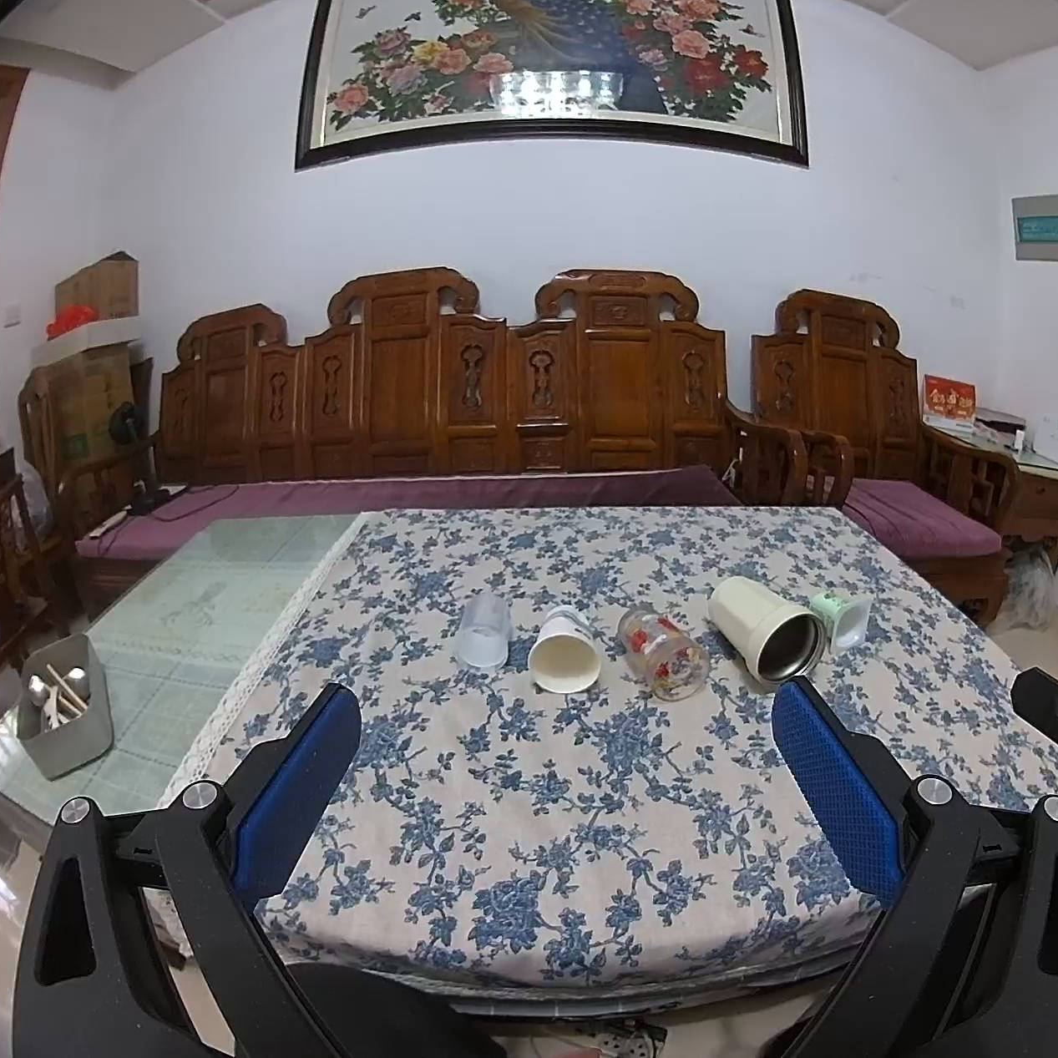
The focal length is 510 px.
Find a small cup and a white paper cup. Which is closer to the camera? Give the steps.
Small cup: pixel (487, 622), depth: about 57.0 cm
White paper cup: pixel (561, 660), depth: about 50.2 cm
Depths: 50.2 < 57.0
Closer to the camera: white paper cup
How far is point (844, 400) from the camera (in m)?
1.58
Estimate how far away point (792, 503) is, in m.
1.09
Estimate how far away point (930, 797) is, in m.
0.06
